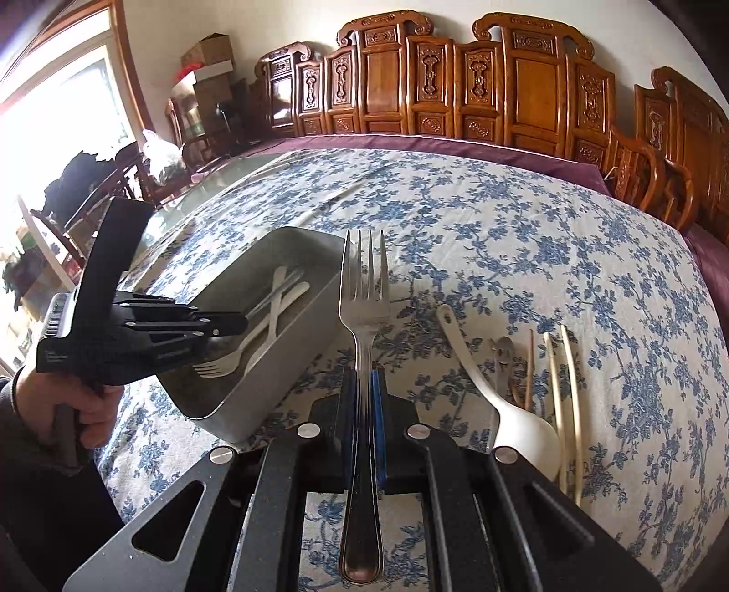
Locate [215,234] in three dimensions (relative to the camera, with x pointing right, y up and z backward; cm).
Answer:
(-26.5, 13.1, -44.4)

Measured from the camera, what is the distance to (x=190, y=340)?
0.152 meters

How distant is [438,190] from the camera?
41.9 cm

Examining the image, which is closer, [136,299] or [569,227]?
[136,299]

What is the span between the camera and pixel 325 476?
0.219 feet

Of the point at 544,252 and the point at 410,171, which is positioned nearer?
the point at 544,252

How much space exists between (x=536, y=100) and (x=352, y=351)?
46.93 inches

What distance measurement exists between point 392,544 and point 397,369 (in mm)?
136

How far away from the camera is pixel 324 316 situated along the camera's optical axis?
228mm

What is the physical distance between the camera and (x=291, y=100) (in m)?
1.311

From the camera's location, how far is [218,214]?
0.505 metres

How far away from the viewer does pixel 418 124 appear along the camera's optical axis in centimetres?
105.8

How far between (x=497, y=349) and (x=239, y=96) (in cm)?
220.5

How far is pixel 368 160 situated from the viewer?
0.561m

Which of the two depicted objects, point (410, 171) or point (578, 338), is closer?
point (578, 338)

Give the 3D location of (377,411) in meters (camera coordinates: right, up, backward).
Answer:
(0.005, -0.036, -0.093)

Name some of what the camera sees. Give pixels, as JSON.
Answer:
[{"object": "white wall", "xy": [283, 17]}]

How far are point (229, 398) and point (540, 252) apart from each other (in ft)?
1.151
